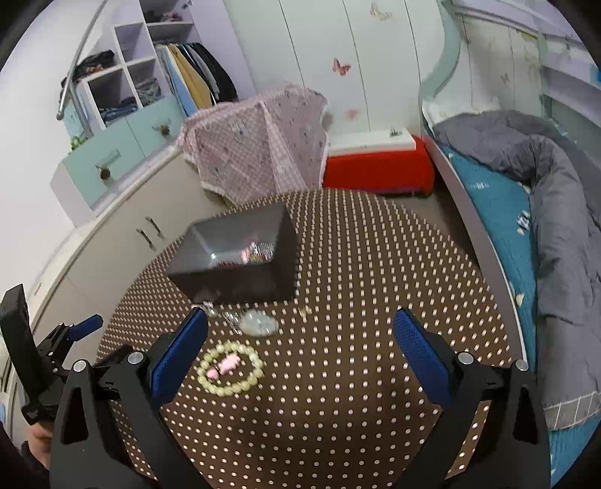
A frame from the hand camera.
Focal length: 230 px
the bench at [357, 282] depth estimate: 243 millimetres.
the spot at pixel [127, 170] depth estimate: 768 millimetres.
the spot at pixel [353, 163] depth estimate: 1297 millimetres.
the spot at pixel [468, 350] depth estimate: 151 millimetres.
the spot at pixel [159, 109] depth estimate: 869 millimetres.
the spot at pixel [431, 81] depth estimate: 1037 millimetres.
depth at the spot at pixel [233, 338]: 232 millimetres.
